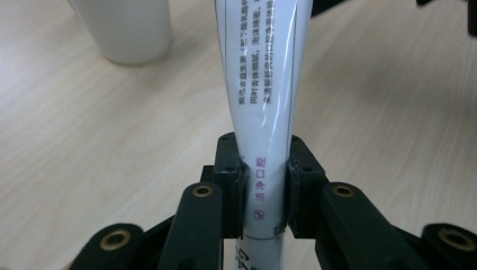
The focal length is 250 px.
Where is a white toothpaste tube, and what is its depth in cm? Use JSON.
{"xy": [262, 25], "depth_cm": 7.0}
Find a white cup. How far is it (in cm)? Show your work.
Location: (128, 24)
Edges: (89, 32), (170, 32)
Size in pixels = 170 − 89 = 81 px
True size ≈ 6.3 cm
Distance from the camera = focal length × true size / size in pixels = 250 × 6.3 / 81 = 19.4 cm
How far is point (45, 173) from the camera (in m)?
0.174
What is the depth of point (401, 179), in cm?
20.7
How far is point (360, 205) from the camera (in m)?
0.061
